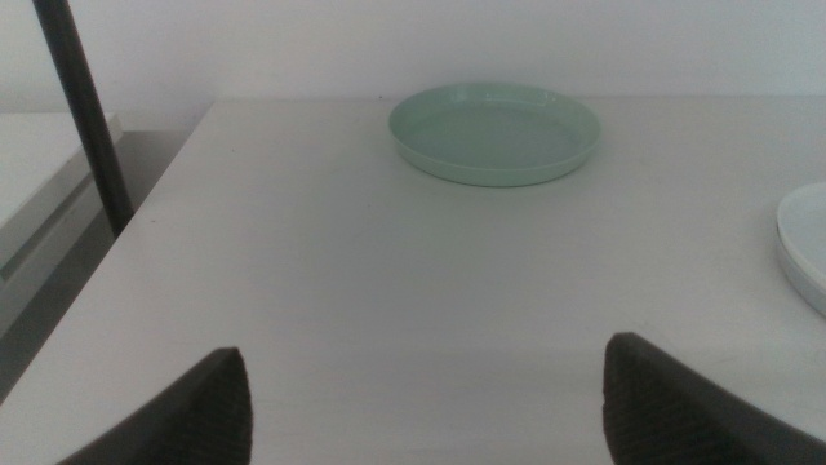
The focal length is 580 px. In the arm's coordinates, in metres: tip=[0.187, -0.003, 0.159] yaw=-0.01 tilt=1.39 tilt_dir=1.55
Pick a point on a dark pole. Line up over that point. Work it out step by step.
Dark pole: at (84, 116)
Spot straight below the gripper: below the image
Gap right in the image ≈ -0.220 m
Gap up in the image ≈ 0.295 m
Image right, in the arm's axes = (cos(yaw), sin(yaw)) = (cos(-0.01), sin(-0.01)) = (1.000, -0.010)
Image up, in the arm's axes = (-sin(yaw), cos(yaw)) = (0.010, 1.000)
Move = gap right * image right + gap up * image up = -0.220 * (1.000, -0.010) + 0.295 * (0.010, 1.000) = (-0.217, 0.297) m
Goal = tip + move = (0.187, -0.003) + (-0.217, 0.297) = (-0.030, 0.294) m
Distance to move = sqrt((-0.217)^2 + 0.297^2) = 0.368 m
Already lined up (within 0.02 m)? 0.368 >= 0.02, so no
